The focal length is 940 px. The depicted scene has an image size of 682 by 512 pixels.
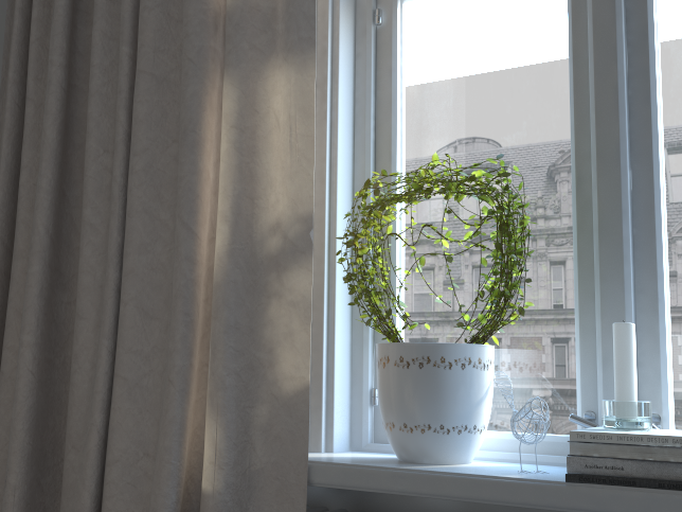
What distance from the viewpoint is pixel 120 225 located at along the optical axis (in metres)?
1.86

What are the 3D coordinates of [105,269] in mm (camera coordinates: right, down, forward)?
(-479, 28, 1885)

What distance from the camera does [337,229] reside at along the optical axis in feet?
6.27

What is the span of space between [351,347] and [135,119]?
64 centimetres

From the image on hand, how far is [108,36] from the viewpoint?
199 centimetres

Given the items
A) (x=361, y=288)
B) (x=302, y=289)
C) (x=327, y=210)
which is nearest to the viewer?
(x=302, y=289)

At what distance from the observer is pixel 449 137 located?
194 cm

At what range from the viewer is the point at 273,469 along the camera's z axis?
167 centimetres

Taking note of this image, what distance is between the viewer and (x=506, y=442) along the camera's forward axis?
177 cm

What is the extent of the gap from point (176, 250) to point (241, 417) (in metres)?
0.33

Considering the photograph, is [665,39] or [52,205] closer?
[665,39]

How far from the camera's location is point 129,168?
1.86 meters

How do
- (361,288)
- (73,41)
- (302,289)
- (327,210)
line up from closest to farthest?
(302,289), (361,288), (327,210), (73,41)

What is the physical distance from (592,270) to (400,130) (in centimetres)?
51

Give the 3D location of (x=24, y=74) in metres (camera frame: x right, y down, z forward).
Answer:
(-0.73, -0.42, 2.11)

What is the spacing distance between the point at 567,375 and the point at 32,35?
1370 millimetres

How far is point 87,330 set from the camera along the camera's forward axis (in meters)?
1.87

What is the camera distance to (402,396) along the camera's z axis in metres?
1.66

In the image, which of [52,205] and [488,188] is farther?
[52,205]

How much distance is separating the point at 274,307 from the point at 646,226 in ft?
2.20

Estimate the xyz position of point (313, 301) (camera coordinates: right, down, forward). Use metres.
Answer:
(-0.05, 0.09, 1.89)

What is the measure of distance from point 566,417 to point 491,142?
1.79 feet

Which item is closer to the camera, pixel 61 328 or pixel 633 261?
pixel 633 261
